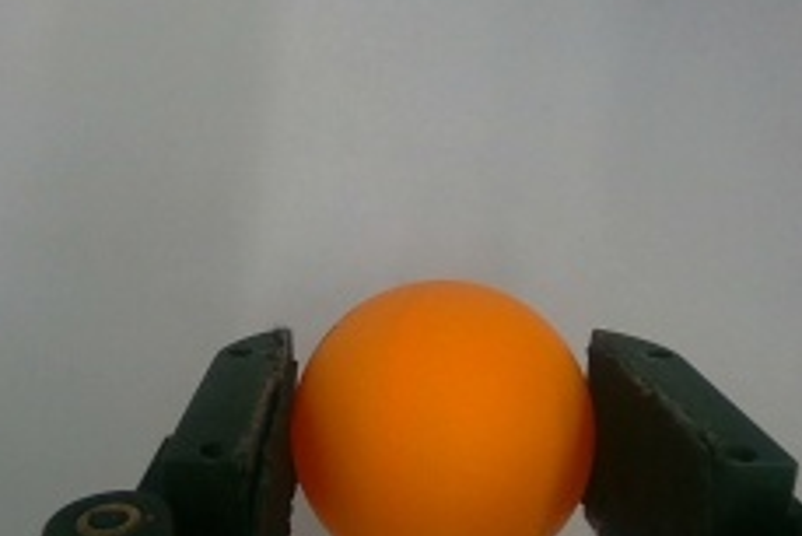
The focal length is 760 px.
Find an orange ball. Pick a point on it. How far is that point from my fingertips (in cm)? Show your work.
Where the fingertips would meet: pixel (439, 393), depth ≈ 11.4 cm
Orange ball: pixel (443, 401), depth ≈ 7.6 cm
Ahead = object depth - fingertip depth = 7.6 - 11.4 = -3.8 cm
Right of the fingertips ≈ -0.3 cm
Down from the fingertips ≈ -0.2 cm
Distance = sqrt(ahead^2 + right^2 + down^2) = sqrt((-3.8)^2 + (-0.3)^2 + (-0.2)^2) = 3.8 cm
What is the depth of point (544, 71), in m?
0.16
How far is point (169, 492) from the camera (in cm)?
6.9
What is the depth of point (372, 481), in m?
0.08
